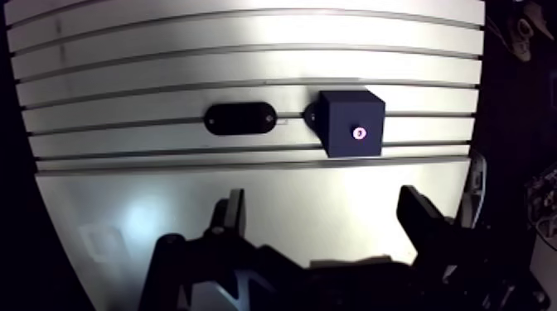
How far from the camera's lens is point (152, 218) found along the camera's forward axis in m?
0.52

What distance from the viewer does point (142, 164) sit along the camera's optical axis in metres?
0.49

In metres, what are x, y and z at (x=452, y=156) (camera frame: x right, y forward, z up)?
(0.323, 0.484, 0.004)

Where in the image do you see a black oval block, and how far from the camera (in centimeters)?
(239, 118), 44.1 centimeters

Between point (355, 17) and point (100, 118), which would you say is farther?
point (100, 118)

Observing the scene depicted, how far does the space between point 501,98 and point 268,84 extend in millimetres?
1561

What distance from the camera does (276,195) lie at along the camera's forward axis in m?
0.51

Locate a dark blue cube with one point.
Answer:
(352,124)

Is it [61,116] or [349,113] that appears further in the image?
[61,116]

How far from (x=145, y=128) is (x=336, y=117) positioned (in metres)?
0.28

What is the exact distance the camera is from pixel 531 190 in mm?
1492

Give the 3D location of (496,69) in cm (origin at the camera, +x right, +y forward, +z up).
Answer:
(119.0, 127.9, 46.1)

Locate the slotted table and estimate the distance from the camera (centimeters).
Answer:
[166,74], 42.9 centimeters

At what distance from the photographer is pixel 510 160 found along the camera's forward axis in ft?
4.89

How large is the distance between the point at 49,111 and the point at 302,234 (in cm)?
49.1

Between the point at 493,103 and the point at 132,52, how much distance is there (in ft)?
5.55

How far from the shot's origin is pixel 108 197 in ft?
1.64

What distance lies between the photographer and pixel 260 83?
443 mm

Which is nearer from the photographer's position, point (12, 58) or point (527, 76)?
point (12, 58)

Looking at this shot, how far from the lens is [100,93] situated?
0.44 m
